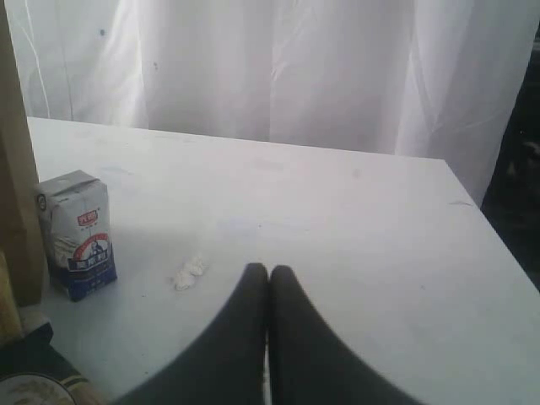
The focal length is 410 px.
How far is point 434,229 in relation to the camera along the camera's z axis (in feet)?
1.634

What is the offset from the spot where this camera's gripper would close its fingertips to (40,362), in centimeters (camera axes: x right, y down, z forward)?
(-15.1, 8.7, 15.8)

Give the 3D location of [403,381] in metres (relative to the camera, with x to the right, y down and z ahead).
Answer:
(0.099, 0.145, 0.308)

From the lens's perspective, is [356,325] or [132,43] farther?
[132,43]

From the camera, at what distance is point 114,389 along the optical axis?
0.963 ft

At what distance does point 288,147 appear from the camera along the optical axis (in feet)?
2.365

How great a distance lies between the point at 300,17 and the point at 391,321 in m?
0.505

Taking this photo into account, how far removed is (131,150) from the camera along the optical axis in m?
0.679

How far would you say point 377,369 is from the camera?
31.7 cm

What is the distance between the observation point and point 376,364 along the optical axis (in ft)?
1.051

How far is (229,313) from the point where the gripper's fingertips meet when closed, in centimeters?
3.4

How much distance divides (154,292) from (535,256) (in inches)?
62.71

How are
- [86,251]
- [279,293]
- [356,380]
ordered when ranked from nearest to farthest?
[356,380] → [279,293] → [86,251]

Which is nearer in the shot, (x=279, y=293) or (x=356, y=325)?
(x=279, y=293)

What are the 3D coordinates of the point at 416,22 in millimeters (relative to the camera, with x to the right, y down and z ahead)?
(231, -253, 657)

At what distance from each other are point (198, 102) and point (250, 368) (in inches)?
28.87

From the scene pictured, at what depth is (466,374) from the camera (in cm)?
31.6

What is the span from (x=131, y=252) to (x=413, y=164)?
45.9cm

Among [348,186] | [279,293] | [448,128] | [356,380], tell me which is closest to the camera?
[356,380]

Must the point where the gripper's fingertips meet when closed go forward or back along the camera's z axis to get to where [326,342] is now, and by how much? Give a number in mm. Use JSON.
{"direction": "back", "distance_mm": 42}

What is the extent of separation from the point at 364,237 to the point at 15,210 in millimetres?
344

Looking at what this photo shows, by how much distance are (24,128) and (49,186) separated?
0.162ft

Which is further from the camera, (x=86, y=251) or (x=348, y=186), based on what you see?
(x=348, y=186)

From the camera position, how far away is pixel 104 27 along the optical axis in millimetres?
734

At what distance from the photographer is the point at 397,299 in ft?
1.270

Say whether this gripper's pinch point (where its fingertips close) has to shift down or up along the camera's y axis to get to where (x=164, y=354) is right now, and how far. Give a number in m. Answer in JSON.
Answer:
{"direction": "down", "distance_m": 0.099}

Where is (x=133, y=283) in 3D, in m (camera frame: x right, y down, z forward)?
(-0.127, 0.093, 0.392)
